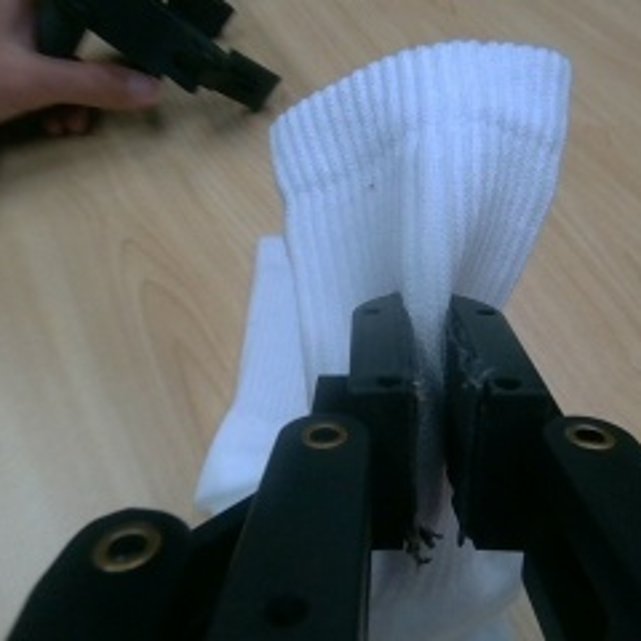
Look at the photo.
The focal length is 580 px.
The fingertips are 13.5 cm off the table.
